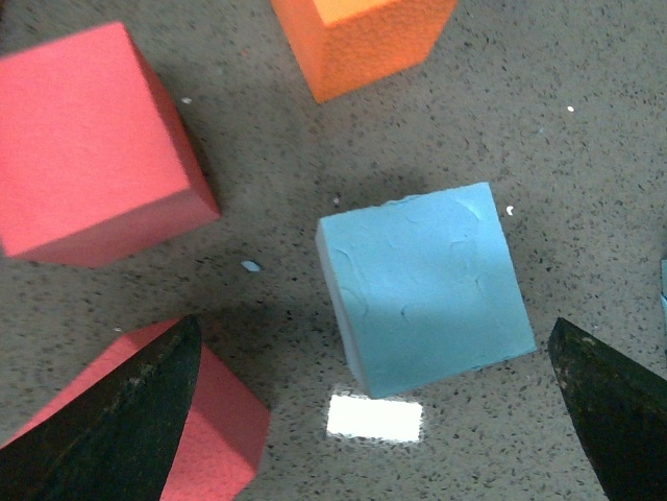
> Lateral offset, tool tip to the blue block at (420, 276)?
For the blue block at (420, 276): 18 millimeters right.
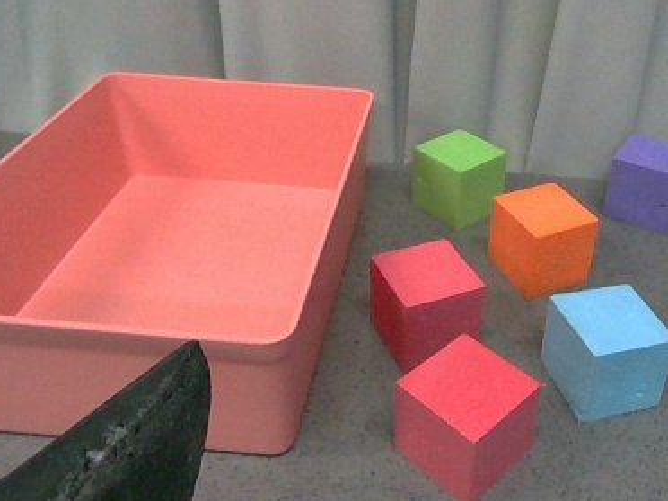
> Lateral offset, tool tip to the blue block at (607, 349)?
For the blue block at (607, 349): 93 millimeters right.
